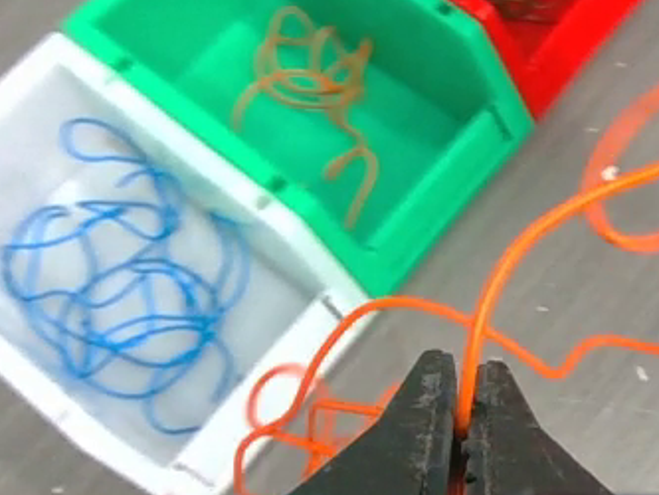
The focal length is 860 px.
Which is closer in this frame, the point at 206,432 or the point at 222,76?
the point at 206,432

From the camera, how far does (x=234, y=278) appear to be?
1.410 feet

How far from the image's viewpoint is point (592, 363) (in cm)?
40.3

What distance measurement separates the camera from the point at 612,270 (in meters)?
0.418

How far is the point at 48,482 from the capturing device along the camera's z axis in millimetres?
409

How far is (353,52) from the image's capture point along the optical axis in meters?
0.463

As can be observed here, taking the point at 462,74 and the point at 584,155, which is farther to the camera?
the point at 584,155

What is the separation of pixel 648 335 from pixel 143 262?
0.251 metres

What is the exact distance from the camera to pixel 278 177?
0.365m

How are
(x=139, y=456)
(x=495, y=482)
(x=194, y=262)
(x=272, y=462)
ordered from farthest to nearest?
(x=194, y=262) → (x=272, y=462) → (x=139, y=456) → (x=495, y=482)

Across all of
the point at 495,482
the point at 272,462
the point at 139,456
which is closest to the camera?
the point at 495,482

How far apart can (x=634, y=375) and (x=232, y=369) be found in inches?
7.61

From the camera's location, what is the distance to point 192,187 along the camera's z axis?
0.405m

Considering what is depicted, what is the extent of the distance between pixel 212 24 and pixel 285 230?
0.520 feet

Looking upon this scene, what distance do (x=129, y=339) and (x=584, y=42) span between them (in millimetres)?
267

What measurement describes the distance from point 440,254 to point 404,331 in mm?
44

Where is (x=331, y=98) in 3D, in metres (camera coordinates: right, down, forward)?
(0.003, -0.079, 0.460)

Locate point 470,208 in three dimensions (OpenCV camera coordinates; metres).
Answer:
(0.073, -0.020, 0.435)

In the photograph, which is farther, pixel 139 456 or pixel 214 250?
pixel 214 250

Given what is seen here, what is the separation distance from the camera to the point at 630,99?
449mm

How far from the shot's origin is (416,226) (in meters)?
0.395

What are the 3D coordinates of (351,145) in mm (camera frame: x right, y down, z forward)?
(13, -53, 450)

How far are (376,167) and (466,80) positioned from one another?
67mm
